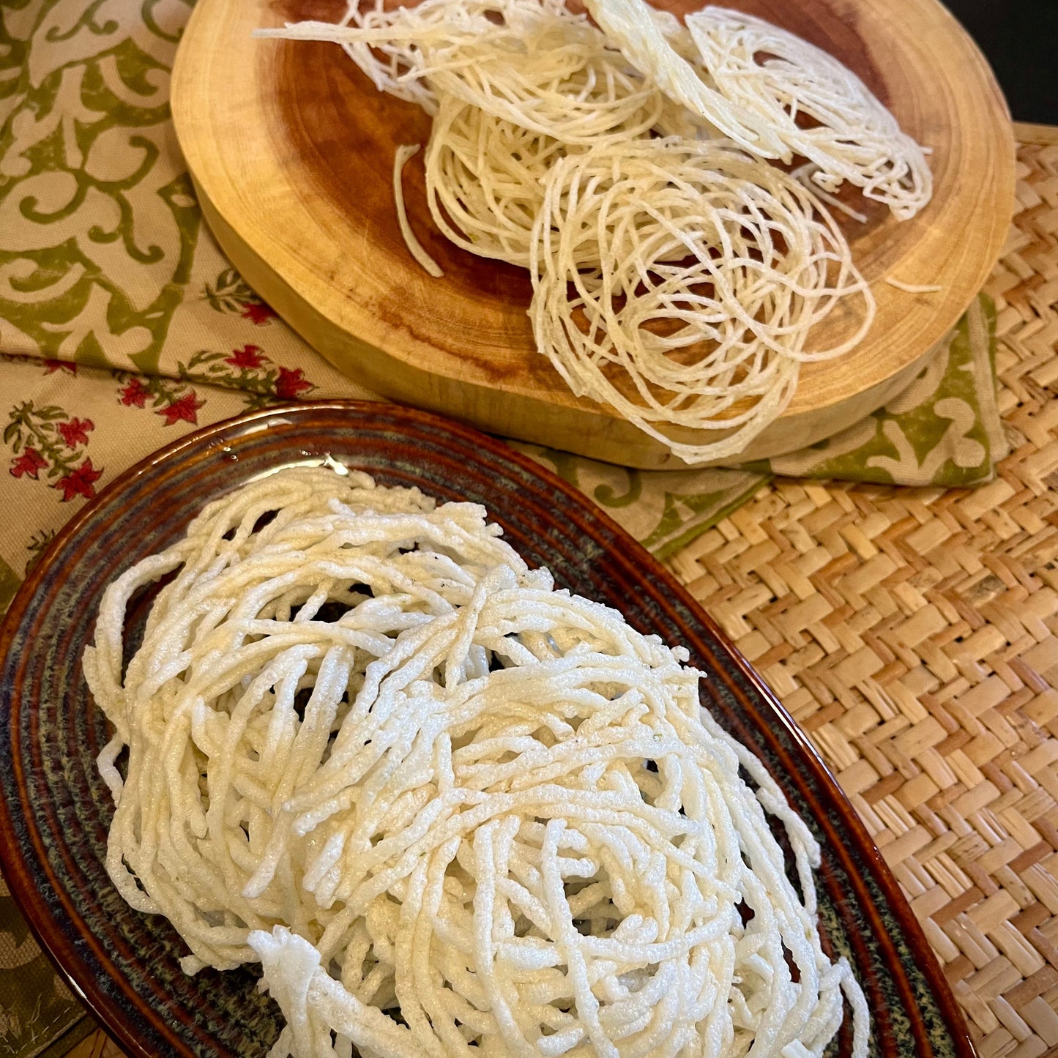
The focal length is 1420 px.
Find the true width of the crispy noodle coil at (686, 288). The crispy noodle coil at (686, 288) has a width of 9.5 centimetres.
